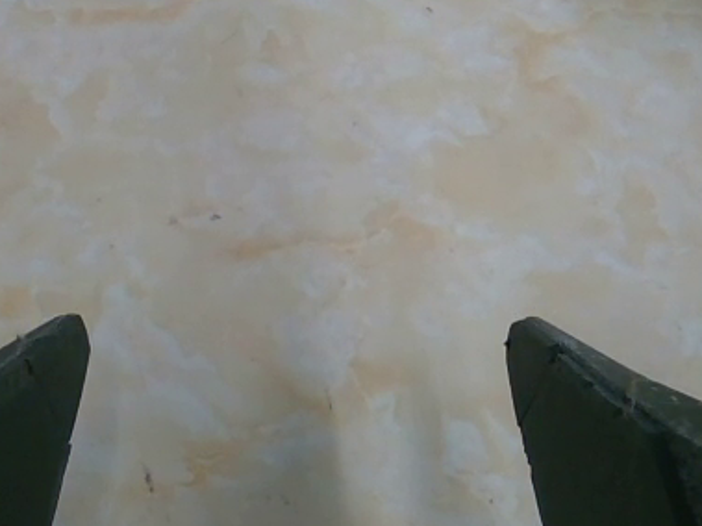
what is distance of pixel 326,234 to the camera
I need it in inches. About 9.9 in from the camera.
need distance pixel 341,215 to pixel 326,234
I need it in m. My estimate is 0.010 m.
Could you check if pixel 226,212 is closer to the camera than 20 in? Yes
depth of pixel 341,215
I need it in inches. It's about 10.1 in away.
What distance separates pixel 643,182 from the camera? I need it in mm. Somewhere near 277 mm.
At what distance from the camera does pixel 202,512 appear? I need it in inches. About 7.8 in.
